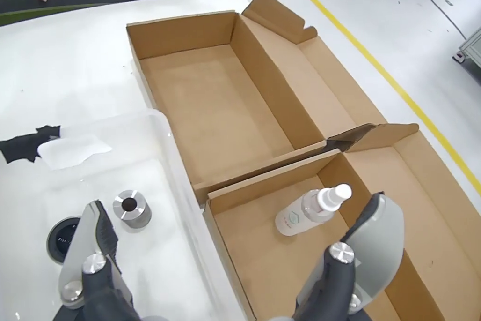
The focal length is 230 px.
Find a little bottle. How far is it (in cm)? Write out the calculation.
Pixel: (310, 210)
Endpoints: (305, 193), (322, 223)
Size in the image = sqrt((322 - 305)^2 + (223 - 193)^2) = 34 px
Actual size: about 3.9 cm
Depth = focal length * actual size / size in the image = 230 * 3.9 / 34 = 26.4 cm
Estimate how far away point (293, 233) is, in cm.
30.7
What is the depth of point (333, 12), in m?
1.814
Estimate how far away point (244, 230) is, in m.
0.325
